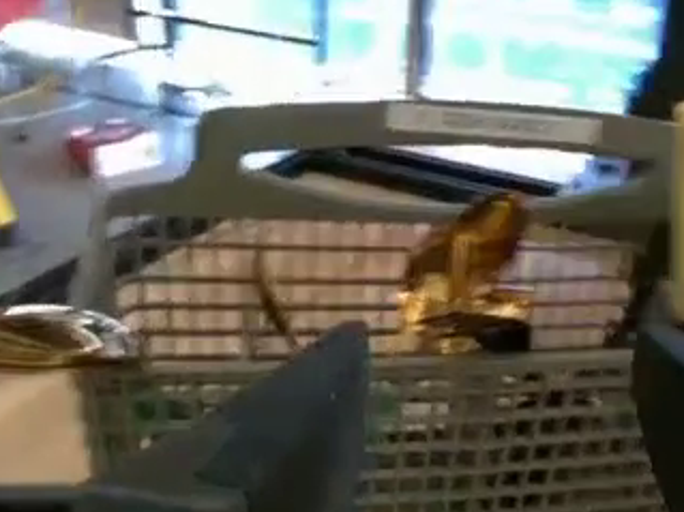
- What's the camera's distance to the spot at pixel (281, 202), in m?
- 0.331 m.
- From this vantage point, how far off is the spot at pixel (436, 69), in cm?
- 344.4 cm.
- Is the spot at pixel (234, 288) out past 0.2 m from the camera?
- Yes.
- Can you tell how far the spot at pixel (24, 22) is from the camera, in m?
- 3.630 m.
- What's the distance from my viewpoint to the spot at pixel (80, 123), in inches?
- 128.0 in.
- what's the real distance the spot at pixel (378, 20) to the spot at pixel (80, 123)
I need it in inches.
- 58.1 in.
